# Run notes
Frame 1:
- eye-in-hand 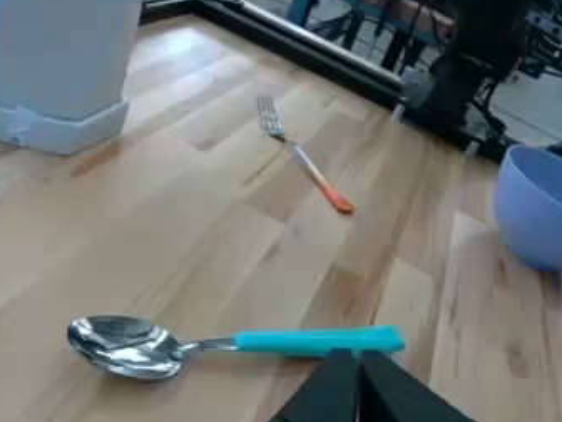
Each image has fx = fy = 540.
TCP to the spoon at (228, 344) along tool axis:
163 mm
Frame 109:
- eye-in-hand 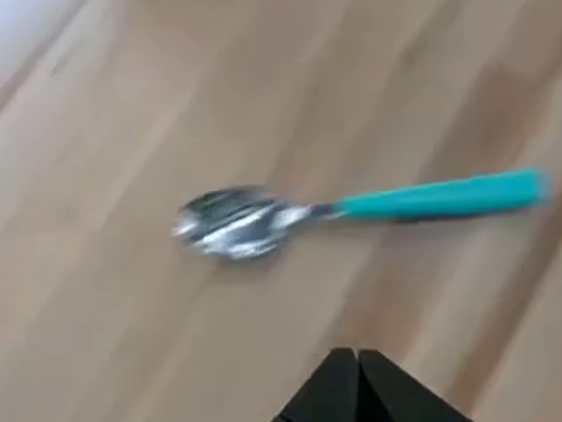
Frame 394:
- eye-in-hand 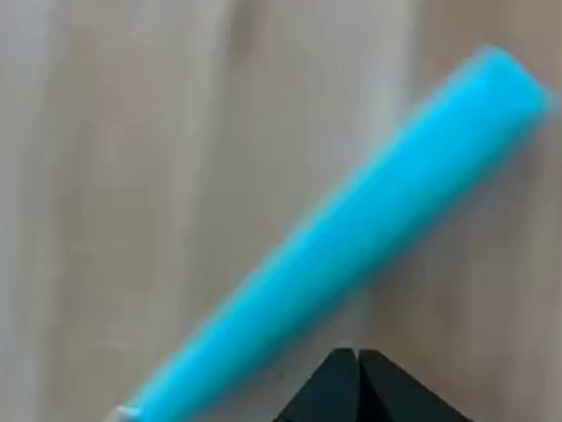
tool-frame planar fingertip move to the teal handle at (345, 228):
left by 4 mm, then up by 26 mm
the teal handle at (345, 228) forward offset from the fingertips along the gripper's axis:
18 mm
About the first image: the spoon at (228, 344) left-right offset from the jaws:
left by 57 mm
